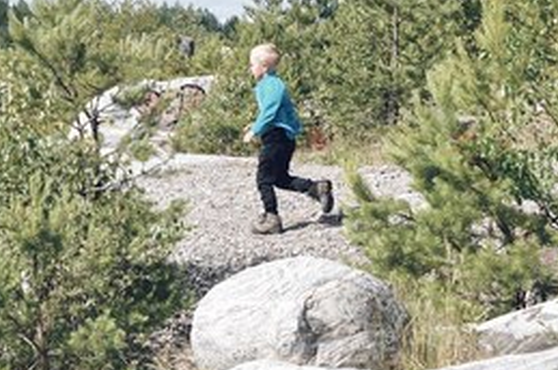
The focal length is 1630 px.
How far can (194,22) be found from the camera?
66.9 m

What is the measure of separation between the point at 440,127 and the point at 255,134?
4251 mm

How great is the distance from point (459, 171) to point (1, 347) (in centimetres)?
434

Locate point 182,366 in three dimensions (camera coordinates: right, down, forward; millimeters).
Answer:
(-844, 1581, 14250)

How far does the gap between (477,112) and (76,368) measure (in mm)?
4467

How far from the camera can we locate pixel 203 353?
13.6 m

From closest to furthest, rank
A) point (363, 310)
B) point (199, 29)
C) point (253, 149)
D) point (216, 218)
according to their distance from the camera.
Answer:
point (363, 310)
point (216, 218)
point (253, 149)
point (199, 29)

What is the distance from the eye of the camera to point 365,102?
31.9 metres

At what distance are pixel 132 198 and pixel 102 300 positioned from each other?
1.04m

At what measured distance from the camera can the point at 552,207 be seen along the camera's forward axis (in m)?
14.5

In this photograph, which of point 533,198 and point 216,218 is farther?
point 216,218

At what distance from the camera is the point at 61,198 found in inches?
497

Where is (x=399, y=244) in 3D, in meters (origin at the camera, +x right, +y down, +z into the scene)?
(1.10, 0.54, 14.85)

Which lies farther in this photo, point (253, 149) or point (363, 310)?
point (253, 149)

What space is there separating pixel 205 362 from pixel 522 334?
2.66 m

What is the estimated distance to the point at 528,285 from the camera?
14209 millimetres

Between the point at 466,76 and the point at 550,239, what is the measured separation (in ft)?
5.37

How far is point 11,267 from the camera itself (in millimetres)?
12182

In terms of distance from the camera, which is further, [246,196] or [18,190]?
[246,196]

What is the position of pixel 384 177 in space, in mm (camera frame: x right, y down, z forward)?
(1579, -115, 24388)

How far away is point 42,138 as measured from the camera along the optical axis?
44.7 ft

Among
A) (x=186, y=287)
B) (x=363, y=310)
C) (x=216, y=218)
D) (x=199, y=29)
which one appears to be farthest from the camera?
(x=199, y=29)

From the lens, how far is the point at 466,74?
14627mm
